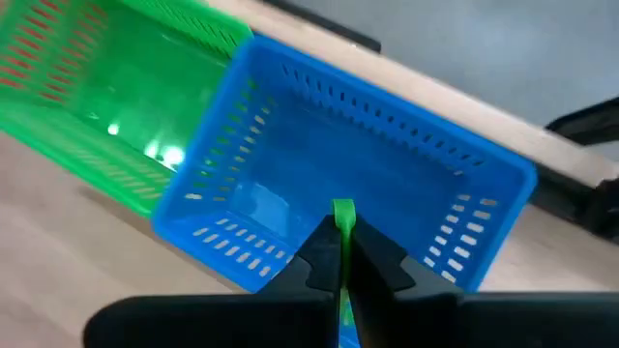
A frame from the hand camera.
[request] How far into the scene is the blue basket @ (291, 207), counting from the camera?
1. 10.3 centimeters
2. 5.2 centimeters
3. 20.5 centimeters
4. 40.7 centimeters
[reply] 3
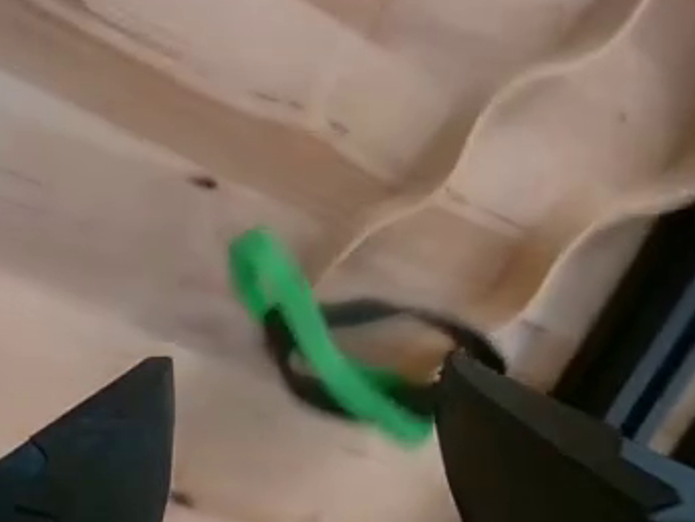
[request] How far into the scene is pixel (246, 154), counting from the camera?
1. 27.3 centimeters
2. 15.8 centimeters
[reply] 2
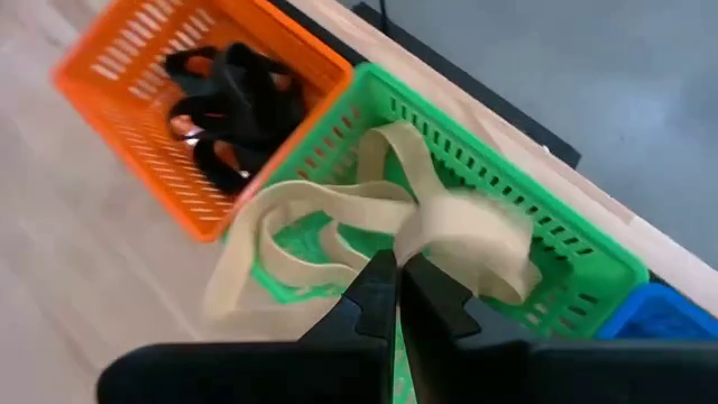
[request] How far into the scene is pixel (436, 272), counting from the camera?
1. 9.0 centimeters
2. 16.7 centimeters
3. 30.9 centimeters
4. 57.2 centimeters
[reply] 1
